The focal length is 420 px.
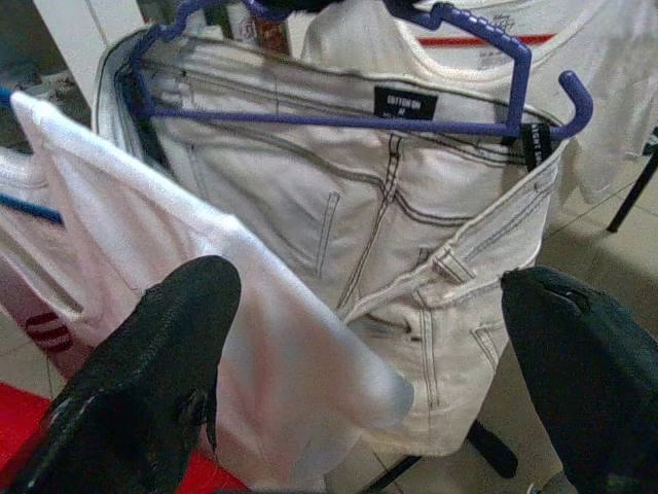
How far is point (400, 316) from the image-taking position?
29.7 centimetres

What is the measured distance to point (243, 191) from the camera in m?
0.367

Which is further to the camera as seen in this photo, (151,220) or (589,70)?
(589,70)

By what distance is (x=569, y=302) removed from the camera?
78 millimetres

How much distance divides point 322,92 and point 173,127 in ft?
0.445

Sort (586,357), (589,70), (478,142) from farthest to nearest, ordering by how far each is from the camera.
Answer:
(589,70) → (478,142) → (586,357)

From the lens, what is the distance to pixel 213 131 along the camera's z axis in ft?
1.108

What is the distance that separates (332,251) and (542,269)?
273mm

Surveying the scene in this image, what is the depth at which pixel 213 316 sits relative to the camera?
0.085m

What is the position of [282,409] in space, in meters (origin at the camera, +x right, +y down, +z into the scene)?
(-0.032, 0.100, 0.258)

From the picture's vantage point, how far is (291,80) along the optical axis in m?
0.293

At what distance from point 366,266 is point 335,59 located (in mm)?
204

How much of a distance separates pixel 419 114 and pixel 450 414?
0.789ft

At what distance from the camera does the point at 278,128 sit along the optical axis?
319mm

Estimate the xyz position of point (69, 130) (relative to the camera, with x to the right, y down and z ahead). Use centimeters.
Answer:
(-11.6, -5.1, 18.2)

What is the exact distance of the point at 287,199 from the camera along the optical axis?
35.3cm

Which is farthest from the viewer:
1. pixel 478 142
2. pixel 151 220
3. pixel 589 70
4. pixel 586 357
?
pixel 589 70

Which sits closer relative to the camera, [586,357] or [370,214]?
[586,357]

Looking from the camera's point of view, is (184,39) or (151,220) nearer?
(151,220)

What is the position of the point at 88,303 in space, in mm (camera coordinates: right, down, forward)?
(-174, 40, 295)

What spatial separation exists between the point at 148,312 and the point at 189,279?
1.3 cm

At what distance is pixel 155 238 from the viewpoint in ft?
0.656

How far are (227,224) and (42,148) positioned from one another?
4.00 inches
